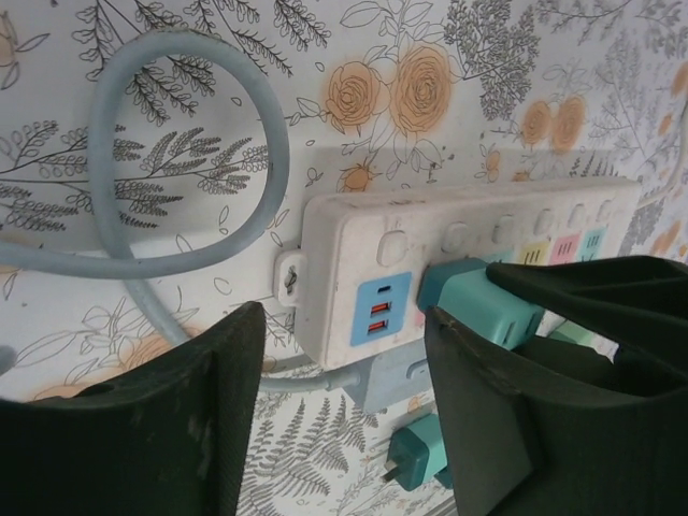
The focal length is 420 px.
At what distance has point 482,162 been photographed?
25.1 cm

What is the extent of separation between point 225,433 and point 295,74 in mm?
129

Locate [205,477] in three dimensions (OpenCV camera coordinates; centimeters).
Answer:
(-2.8, 4.6, 8.9)

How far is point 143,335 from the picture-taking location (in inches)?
6.62

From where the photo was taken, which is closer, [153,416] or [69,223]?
[153,416]

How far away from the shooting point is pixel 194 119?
0.483 ft

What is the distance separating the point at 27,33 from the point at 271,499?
10.20 inches

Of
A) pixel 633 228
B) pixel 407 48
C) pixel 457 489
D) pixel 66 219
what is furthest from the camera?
pixel 633 228

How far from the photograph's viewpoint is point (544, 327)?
40.6 centimetres

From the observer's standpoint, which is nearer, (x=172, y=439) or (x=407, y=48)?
(x=172, y=439)

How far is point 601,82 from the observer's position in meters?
0.294

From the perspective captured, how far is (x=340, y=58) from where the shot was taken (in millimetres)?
171

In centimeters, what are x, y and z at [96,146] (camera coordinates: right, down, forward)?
(-7.5, -3.5, 12.9)

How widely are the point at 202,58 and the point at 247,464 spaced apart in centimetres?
20.5

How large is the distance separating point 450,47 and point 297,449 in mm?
238

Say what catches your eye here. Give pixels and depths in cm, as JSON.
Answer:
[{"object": "loose teal plug", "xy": [413, 458], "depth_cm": 30.0}]

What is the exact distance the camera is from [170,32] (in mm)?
133

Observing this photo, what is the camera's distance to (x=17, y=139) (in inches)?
4.77
